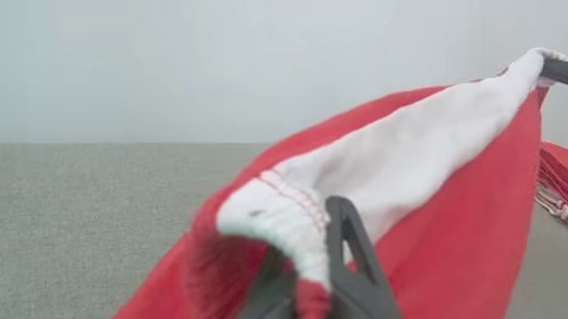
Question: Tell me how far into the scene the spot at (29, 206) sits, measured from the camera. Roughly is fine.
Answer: roughly 12 inches

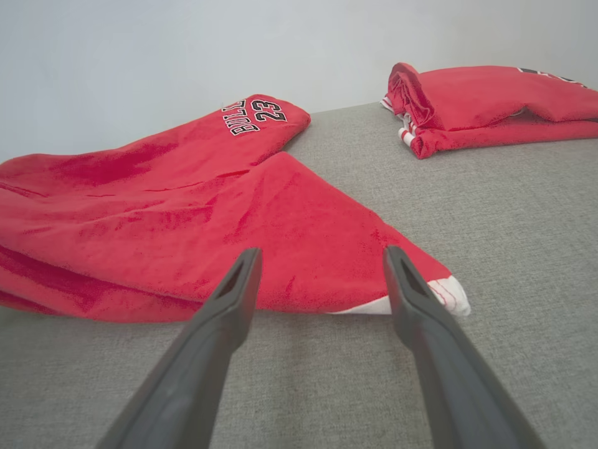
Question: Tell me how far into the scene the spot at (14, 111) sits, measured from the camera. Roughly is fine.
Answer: roughly 24 inches

